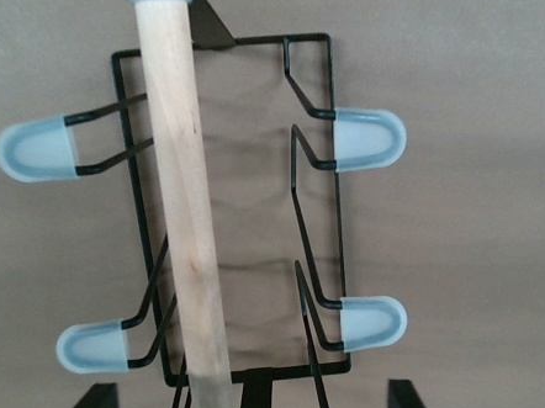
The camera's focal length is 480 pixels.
Operator: distance from camera to the surface at <273, 81>? Give it in inches. Tell me briefly.
Robot: Seen from the camera, the surface at <273, 81> lies at a depth of 11.7 inches.
Operator: distance from camera to the surface at <14, 232>? Give it in inches. Tell me briefly.
Robot: Seen from the camera, the surface at <14, 232> lies at a depth of 12.6 inches.
Operator: distance from camera to the surface at <96, 68>? Give it in inches. Tell me briefly.
Robot: Seen from the camera, the surface at <96, 68> lies at a depth of 11.6 inches.
